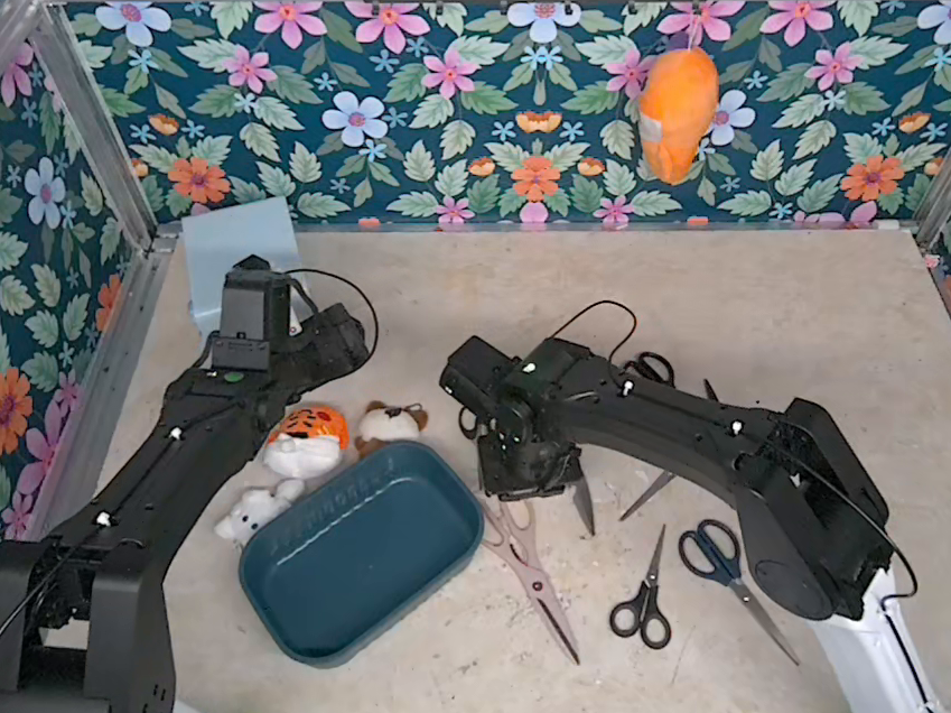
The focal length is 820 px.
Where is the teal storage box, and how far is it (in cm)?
(339, 565), 90.8 cm
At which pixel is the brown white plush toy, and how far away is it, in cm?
(381, 424), 98.5 cm
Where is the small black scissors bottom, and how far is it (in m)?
(645, 613), 0.866 m
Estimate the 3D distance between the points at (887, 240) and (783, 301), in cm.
22.8
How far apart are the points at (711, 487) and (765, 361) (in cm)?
54.3
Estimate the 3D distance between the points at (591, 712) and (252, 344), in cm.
49.1
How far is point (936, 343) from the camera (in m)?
1.111
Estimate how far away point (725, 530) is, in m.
0.927
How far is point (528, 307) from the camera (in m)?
1.136
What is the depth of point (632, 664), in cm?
84.1
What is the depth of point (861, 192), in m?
1.222
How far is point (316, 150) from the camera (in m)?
1.159
